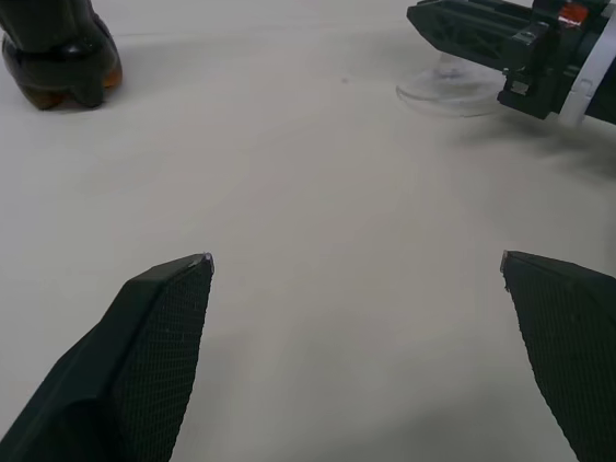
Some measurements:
Input: If you measured from the camera, would point <77, 12> or point <104, 355> be closer?
Output: point <104, 355>
Input: From where this photo was taken, how far away is point <171, 406>, in inches?
Output: 3.0 inches
Input: Is point <163, 364> in excess of 1 inch from the lens?
Output: yes
Input: Point <65, 33> is how far from point <77, 12>, in inches?
Output: 0.5 inches
Input: is the camera less than 20 inches away from point <507, 73>
Output: yes
Input: Could you estimate how far point <65, 33> is from the camera, in inches?
Output: 8.7 inches
